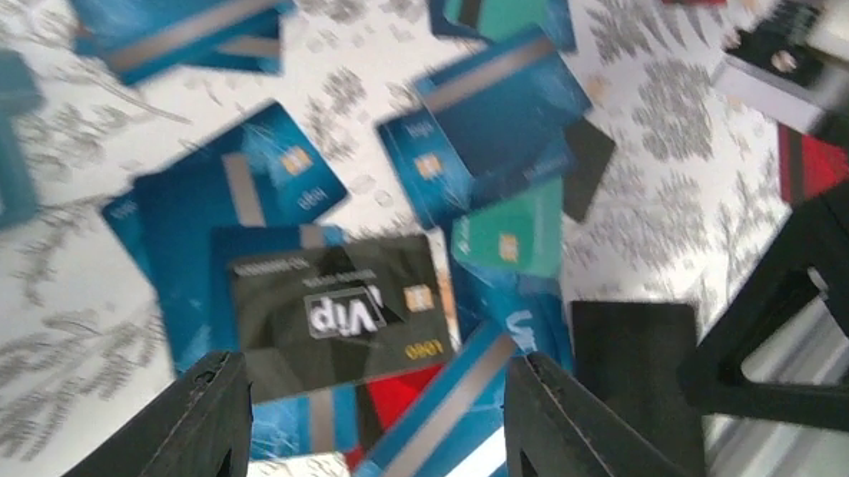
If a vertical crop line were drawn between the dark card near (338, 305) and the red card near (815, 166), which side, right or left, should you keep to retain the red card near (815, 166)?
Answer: Right
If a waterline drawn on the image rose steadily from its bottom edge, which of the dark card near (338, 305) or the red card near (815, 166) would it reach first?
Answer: The dark card
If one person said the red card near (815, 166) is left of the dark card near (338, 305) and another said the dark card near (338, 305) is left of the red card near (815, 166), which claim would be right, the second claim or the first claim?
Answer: The second claim
